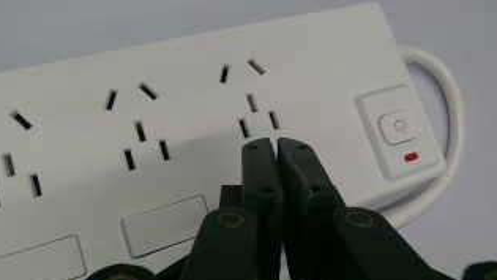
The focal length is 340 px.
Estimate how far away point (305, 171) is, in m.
0.09
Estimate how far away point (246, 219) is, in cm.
7.4
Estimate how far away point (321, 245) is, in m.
0.08
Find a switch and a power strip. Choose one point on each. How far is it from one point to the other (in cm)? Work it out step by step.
Switch: pixel (399, 124), depth: about 14.3 cm
Power strip: pixel (79, 157), depth: about 11.9 cm
Offset in the image plane: about 12.3 cm
Depth offset = 14.3 - 11.9 = 2.4 cm
Total distance = sqrt(offset in the image plane^2 + depth offset^2) = sqrt(12.3^2 + 2.4^2) = 12.5 cm
